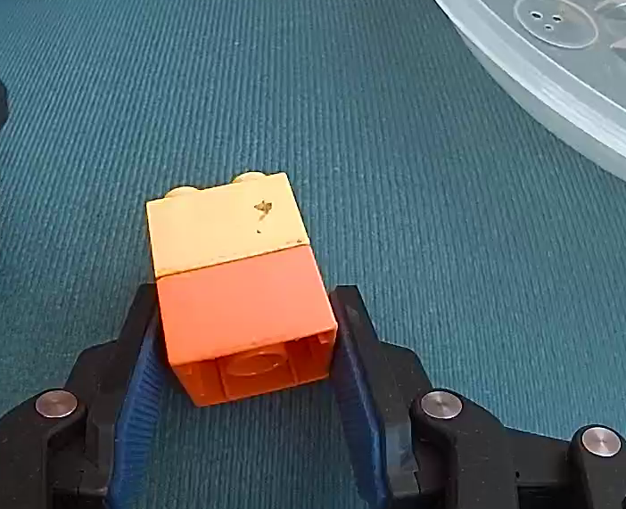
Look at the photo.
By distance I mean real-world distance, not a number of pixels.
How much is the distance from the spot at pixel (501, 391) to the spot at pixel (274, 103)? About 0.112 m.
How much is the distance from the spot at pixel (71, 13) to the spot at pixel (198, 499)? About 0.198 m.
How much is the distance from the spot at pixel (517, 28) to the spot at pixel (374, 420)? About 0.169 m.
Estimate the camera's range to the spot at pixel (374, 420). About 0.084 m.
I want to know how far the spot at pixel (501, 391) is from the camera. About 0.125 m.
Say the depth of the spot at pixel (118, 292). About 0.138 m.
